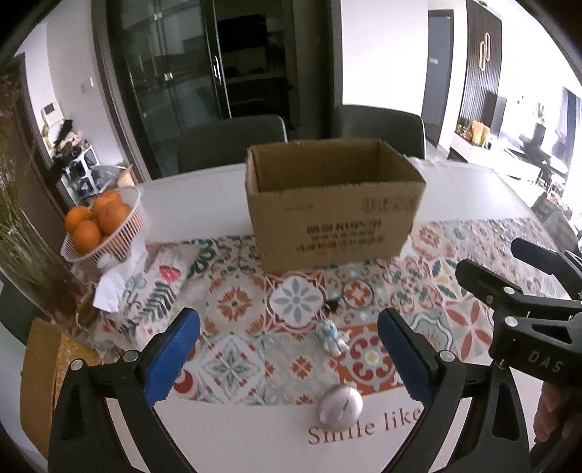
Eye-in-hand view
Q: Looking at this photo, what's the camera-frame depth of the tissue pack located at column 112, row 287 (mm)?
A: 238 mm.
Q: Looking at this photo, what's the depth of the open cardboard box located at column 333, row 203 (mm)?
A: 258 mm.
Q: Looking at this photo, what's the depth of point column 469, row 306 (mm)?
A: 277 mm.
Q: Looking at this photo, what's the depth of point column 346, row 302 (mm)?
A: 314 mm.
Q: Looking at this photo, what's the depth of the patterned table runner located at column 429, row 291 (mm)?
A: 308 mm.
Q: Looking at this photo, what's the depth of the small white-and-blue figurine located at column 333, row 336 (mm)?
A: 260 mm.
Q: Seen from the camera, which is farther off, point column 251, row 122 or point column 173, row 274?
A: Point column 251, row 122.
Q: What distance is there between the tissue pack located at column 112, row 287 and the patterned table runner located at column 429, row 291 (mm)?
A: 483 mm.
